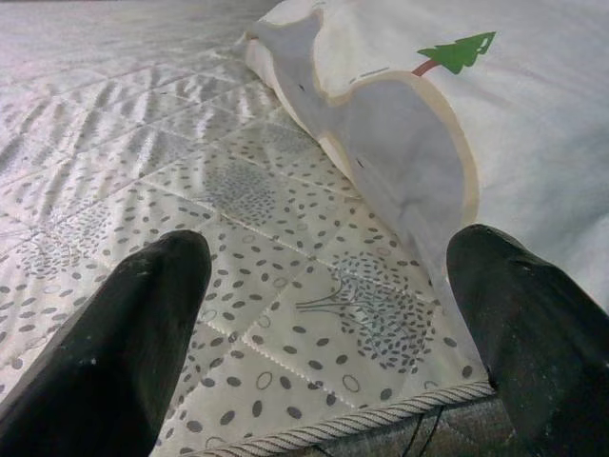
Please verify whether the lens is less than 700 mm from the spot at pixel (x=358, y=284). yes
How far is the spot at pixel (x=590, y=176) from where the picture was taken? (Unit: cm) 18.9 cm
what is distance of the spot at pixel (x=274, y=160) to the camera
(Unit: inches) 16.9 in
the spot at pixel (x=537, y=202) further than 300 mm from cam no
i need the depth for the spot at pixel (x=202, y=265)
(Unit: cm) 9.9 cm
